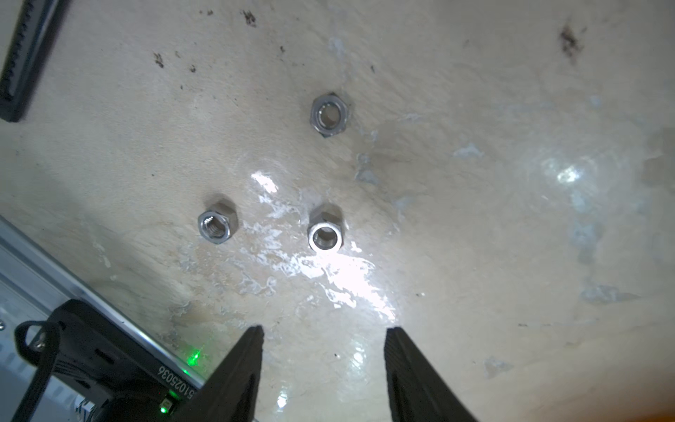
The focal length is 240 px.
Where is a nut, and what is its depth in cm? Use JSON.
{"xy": [329, 107], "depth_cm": 10.8}
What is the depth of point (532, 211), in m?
0.116
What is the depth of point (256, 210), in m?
0.130
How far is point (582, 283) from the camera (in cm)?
12.5
